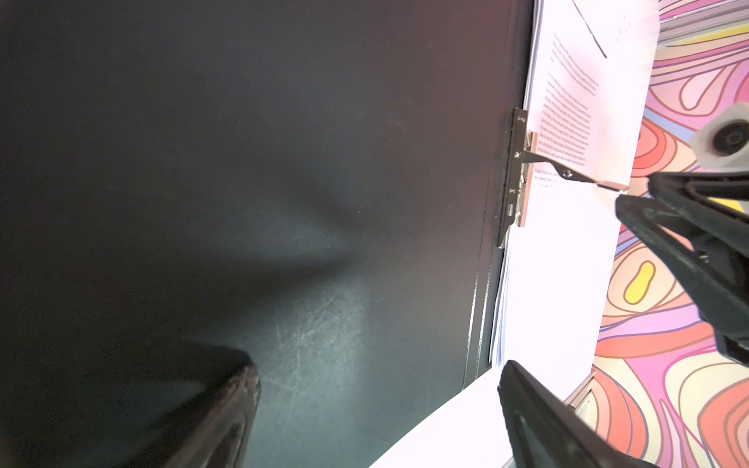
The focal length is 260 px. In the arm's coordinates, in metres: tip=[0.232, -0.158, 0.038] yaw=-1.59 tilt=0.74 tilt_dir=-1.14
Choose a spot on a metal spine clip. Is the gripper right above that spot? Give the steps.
Metal spine clip: at (517, 170)
Going straight down, the gripper lands at: (332, 343)
Offset right in the picture ~ 0.164 m
Offset up in the picture ~ 0.075 m
Picture right, in the arm's axes = (cos(yaw), sin(yaw)) = (cos(-1.59), sin(-1.59)) = (-0.019, -1.000)
Picture up, in the arm's axes = (-sin(yaw), cos(yaw)) = (1.000, -0.019)
Move = offset right * picture right + offset up * picture up = 0.164 * (-0.019, -1.000) + 0.075 * (1.000, -0.019) = (0.072, -0.165) m
Goal = tip + move = (0.232, -0.158) + (0.072, -0.165) = (0.304, -0.323) m
Length of the move = sqrt(0.072**2 + (-0.165)**2) = 0.180 m
Lined up (within 0.02 m)? 0.180 >= 0.02, so no
